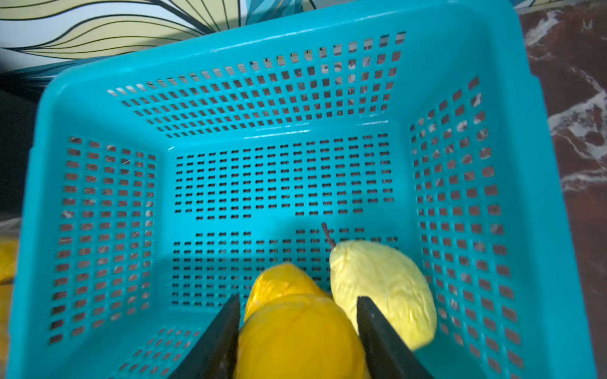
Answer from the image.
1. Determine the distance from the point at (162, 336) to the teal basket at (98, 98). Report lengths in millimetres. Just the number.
223
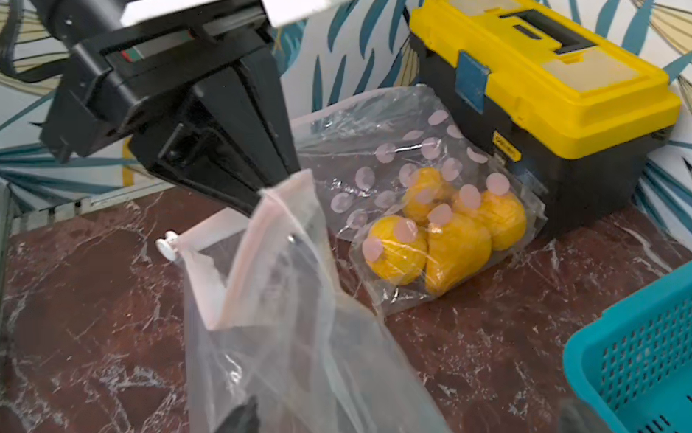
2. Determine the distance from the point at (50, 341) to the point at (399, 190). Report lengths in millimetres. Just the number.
375
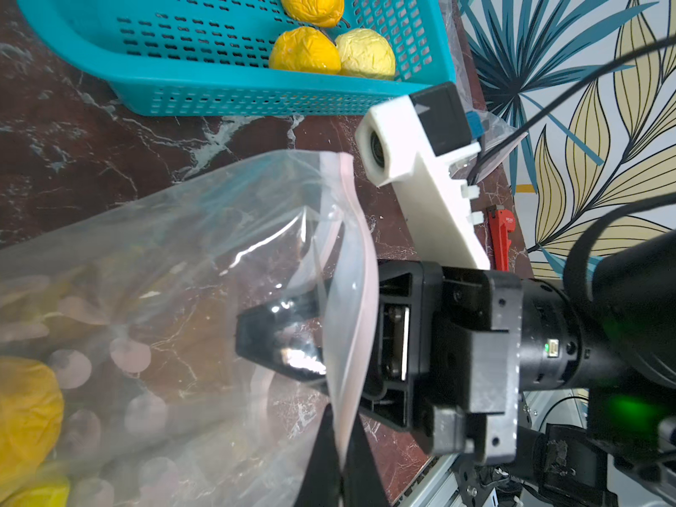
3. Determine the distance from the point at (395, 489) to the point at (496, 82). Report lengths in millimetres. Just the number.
699
